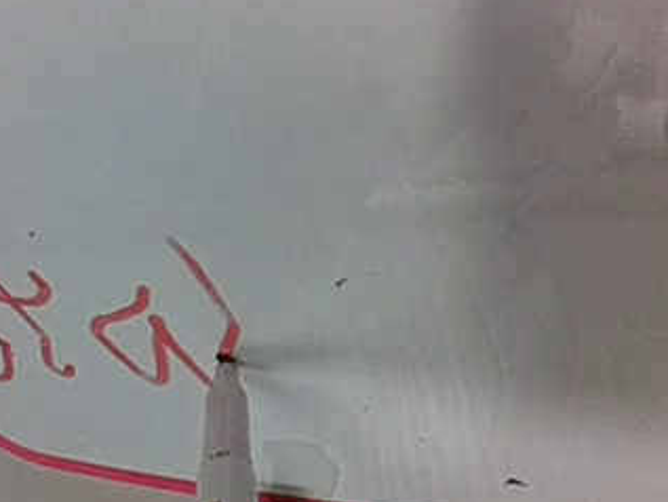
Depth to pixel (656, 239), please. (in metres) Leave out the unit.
0.100

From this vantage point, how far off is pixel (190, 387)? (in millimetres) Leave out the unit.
154

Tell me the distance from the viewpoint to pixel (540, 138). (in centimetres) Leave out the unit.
9.3

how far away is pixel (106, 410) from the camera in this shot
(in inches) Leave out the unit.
6.8

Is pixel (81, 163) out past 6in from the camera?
no

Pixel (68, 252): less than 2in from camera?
no

